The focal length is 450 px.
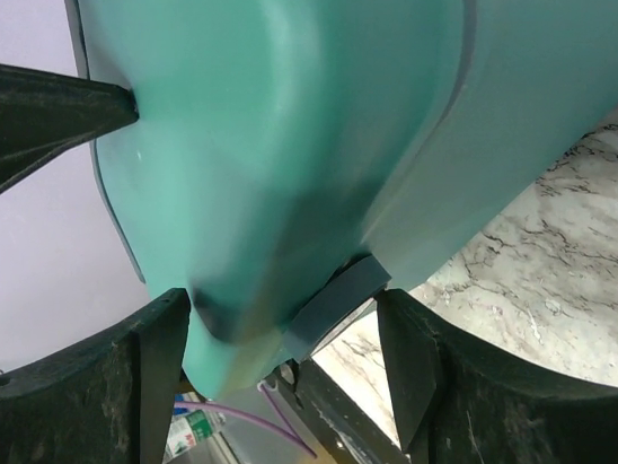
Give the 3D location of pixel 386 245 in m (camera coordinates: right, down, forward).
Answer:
(0.025, 0.004, 0.145)

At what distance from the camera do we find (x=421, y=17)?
0.07 meters

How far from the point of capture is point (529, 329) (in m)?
0.23

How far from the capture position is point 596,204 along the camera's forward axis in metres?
0.18

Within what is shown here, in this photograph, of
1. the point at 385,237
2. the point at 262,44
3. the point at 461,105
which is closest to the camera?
the point at 262,44

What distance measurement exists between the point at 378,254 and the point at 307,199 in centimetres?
7.1

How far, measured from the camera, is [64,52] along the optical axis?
1.887 feet

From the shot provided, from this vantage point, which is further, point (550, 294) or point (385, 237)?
point (550, 294)

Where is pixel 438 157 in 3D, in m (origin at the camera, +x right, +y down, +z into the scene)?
(0.031, -0.018, 0.108)

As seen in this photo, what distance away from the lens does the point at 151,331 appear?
0.357 feet

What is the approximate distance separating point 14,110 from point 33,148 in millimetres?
24

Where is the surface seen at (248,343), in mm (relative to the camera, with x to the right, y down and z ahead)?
(-20, 36, 144)

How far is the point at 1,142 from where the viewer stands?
139 mm

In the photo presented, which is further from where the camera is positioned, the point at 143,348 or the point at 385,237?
the point at 385,237

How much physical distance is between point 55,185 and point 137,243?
1.701ft

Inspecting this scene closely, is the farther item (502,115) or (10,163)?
(10,163)

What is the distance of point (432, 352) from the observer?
90 mm

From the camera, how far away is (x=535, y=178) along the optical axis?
0.621ft

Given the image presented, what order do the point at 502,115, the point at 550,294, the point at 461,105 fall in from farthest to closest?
the point at 550,294 → the point at 502,115 → the point at 461,105

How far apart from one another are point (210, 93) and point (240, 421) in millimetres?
853

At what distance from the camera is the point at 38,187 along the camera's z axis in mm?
627

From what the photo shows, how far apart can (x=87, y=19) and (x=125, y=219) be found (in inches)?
3.78

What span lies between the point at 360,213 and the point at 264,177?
0.03m
